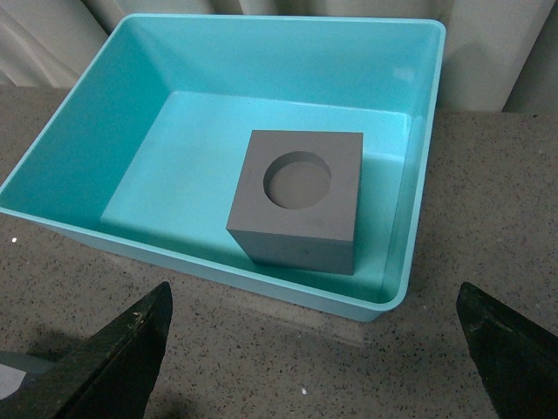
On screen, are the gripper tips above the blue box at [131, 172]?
no
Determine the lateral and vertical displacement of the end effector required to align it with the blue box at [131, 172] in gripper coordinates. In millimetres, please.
left: 181 millimetres and down: 89 millimetres
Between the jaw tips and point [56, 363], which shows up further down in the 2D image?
point [56, 363]
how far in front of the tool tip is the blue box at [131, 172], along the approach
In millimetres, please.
about 294 millimetres
